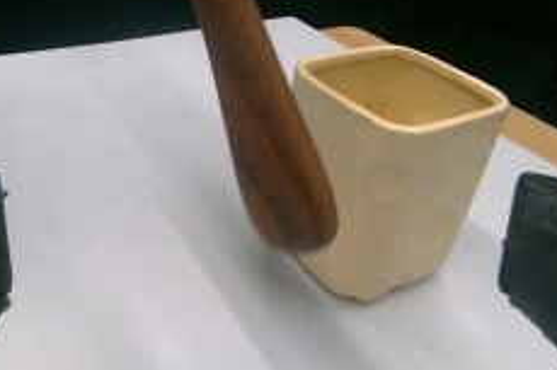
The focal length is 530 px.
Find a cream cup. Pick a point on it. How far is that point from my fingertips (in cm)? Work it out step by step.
Where the fingertips would meet: pixel (251, 187), depth ≈ 11.2 cm
Cream cup: pixel (393, 168), depth ≈ 22.5 cm
Ahead = object depth - fingertip depth = 22.5 - 11.2 = 11.3 cm
Right of the fingertips ≈ 7.0 cm
Down from the fingertips ≈ -0.2 cm
Straight-line distance = √(ahead² + right² + down²) = √(11.3² + 7.0² + (-0.2)²) = 13.3 cm
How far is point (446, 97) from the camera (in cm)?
27.3
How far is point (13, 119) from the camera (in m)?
0.414
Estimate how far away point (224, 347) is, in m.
0.252
